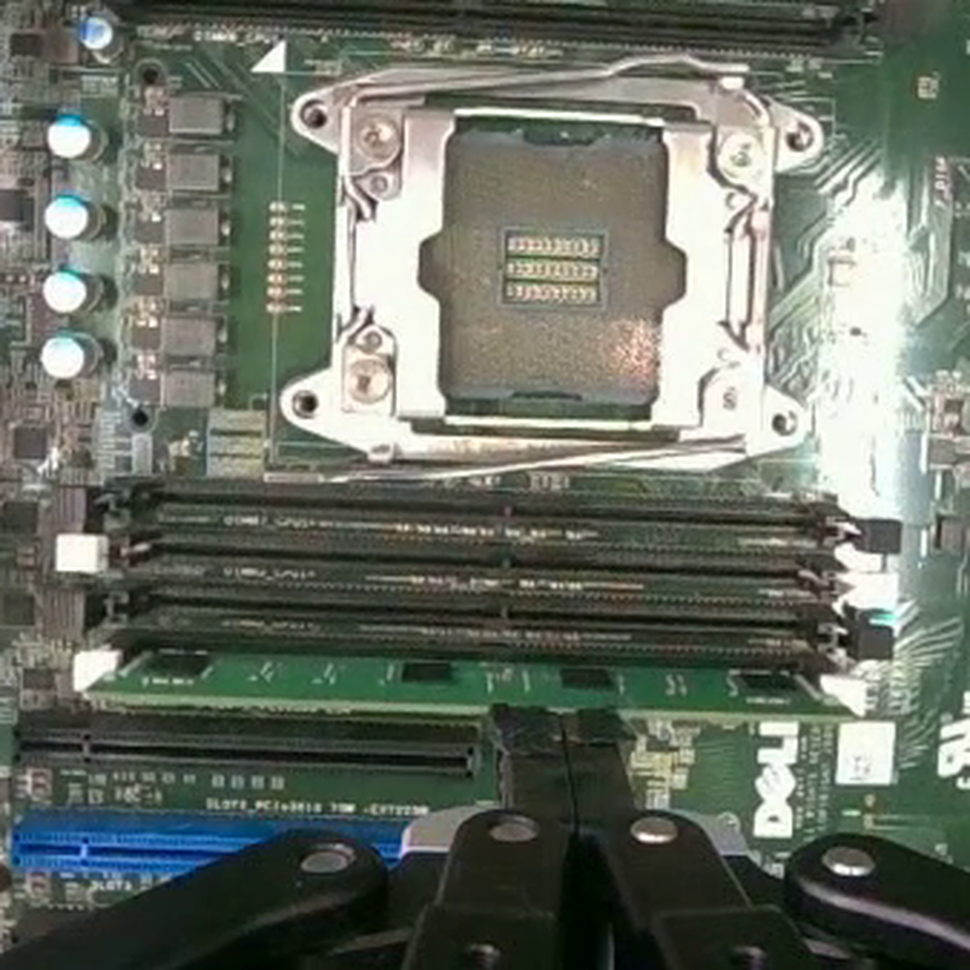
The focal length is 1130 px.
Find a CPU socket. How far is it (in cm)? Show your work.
Location: (552, 271)
Endpoints: (337, 257), (767, 265)
Size in the image = √((767 - 337)² + (265 - 257)²) = 430 px
Real size ≈ 8.3 cm
Distance = focal length × real size / size in the image = 1130 × 8.3 / 430 = 21.8 cm
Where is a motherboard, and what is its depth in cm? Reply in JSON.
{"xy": [423, 268], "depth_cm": 21.8}
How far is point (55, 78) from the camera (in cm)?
21.8
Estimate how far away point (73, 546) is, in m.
0.205
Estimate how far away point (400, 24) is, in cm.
21.7
